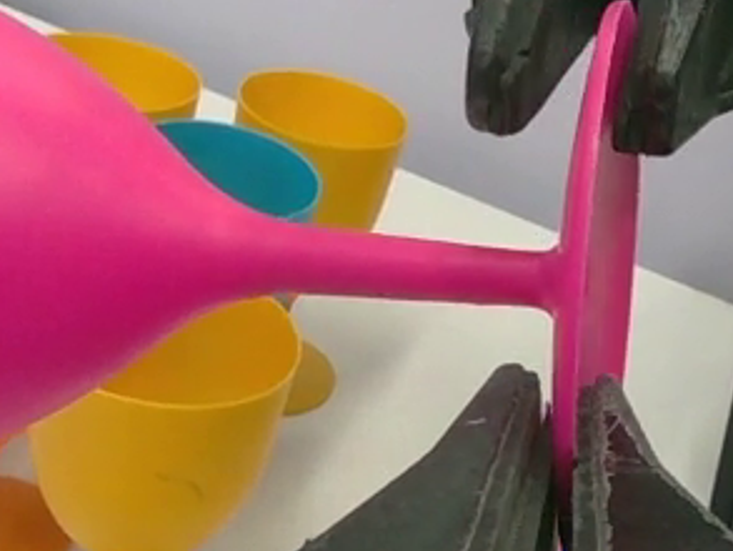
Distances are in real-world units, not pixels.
- How far would I have to move to get from point [341, 43] to point [611, 452] in a straight line? Reply in plain English.
- It's about 81.7 centimetres.
- what is distance of point [341, 43] to the camera
Reply in plain English.
- Point [341, 43] sits about 89.6 centimetres away.
- Which is nearer to the camera, would you say: point [308, 517] or point [531, 171]? Reply in plain English.
- Point [308, 517], it seems.
- Point [554, 211] is how far from point [93, 121]? Reply in plain English.
- About 74.4 centimetres apart.
- What depth does the camera see point [186, 88] at? Reply in plain English.
- 54.8 centimetres.
- How far does the camera sit from point [93, 121]? Reply in plain English.
- About 16.2 centimetres from the camera.
